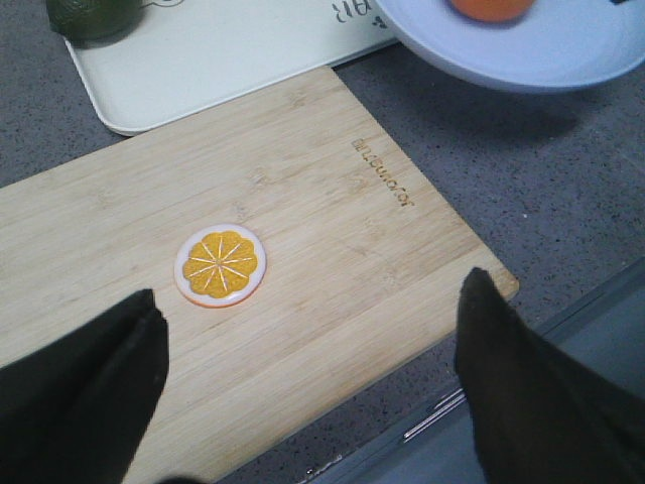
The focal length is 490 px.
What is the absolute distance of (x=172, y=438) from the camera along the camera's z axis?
0.859 feet

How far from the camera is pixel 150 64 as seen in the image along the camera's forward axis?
44.3 centimetres

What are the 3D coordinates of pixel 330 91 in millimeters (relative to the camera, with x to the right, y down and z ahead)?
(6, -107, 411)

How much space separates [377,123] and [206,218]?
152mm

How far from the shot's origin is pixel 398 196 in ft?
1.147

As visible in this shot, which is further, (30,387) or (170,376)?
(170,376)

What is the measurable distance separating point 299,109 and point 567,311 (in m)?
0.242

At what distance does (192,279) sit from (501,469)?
0.804 feet

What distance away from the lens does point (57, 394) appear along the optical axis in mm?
72

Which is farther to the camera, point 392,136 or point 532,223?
point 392,136

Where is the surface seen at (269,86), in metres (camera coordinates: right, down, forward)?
(-0.045, -0.111, 0.414)

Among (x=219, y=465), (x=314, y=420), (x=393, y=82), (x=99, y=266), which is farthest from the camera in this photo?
(x=393, y=82)

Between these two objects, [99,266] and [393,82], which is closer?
[99,266]

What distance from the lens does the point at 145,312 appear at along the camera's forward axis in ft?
0.326

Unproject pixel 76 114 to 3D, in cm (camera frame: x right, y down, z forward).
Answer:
(-20.3, -8.6, 40.9)

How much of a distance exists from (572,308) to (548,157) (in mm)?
123

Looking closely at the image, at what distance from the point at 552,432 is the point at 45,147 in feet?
1.345

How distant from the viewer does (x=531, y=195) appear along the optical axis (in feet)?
1.185

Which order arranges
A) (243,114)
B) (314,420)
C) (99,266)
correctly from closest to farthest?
(314,420) < (99,266) < (243,114)

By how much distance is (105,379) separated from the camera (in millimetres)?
83

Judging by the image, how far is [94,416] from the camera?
81 mm

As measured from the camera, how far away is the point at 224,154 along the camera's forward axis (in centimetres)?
37.1

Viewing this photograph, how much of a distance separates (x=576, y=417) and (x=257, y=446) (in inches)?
8.65
